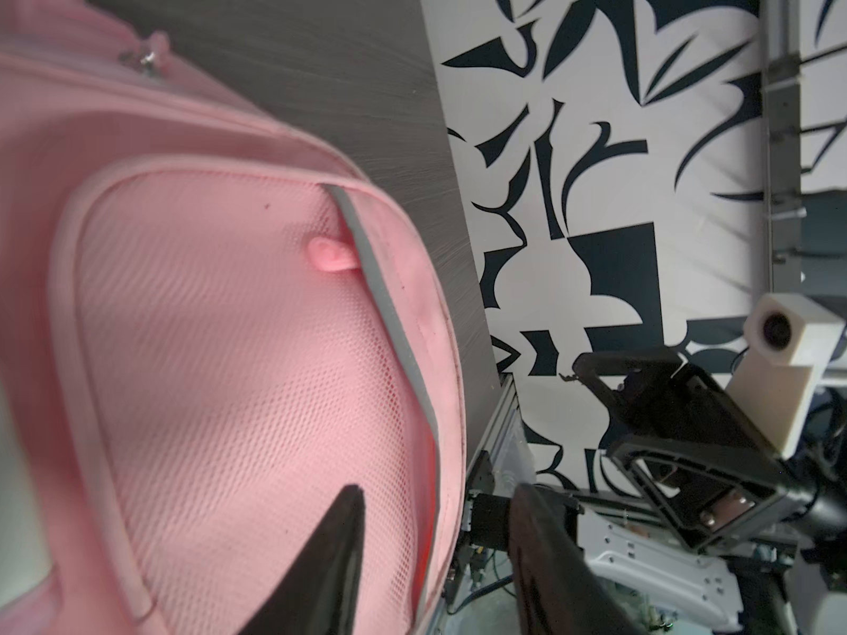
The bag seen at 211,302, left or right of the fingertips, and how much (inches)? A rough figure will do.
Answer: 3 inches to the left
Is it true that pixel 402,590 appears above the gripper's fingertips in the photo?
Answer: no
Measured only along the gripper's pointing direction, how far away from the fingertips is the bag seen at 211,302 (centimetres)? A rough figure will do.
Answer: ~5 centimetres
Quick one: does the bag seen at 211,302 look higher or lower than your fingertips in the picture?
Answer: higher
